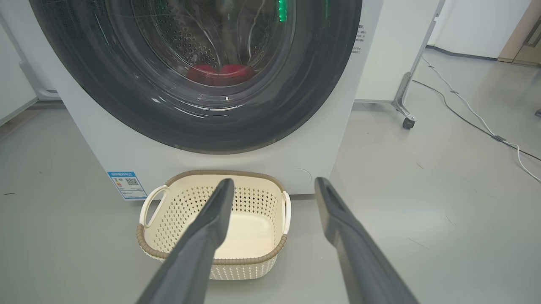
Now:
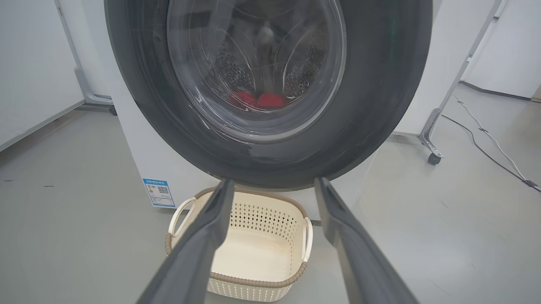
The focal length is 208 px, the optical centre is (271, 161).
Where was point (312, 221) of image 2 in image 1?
[291, 195]
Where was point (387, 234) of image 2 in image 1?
[367, 200]
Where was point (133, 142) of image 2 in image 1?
[88, 132]
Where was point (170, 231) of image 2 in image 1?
[142, 222]
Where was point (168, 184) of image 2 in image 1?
[136, 174]
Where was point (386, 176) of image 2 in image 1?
[363, 144]
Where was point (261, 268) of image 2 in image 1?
[245, 248]
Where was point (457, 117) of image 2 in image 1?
[428, 81]
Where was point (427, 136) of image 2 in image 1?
[401, 102]
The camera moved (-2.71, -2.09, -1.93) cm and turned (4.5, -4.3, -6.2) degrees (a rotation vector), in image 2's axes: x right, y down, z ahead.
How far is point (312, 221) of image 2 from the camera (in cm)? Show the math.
Match in image 1: (291, 195)
Lens distortion: small
Corrected for the turn = (291, 195) rotated by (-4.5, 4.3, 6.2) degrees = (303, 215)
Disparity in x = 303 − 312 = -9 px, too small to triangulate
Depth by eye ≈ 63.9 cm
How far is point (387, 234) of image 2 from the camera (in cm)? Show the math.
Match in image 1: (367, 200)
Lens distortion: small
Corrected for the turn = (367, 200) rotated by (-4.5, 4.3, 6.2) degrees = (383, 231)
Disparity in x = 383 − 387 = -4 px, too small to triangulate
Depth by eye ≈ 65.0 cm
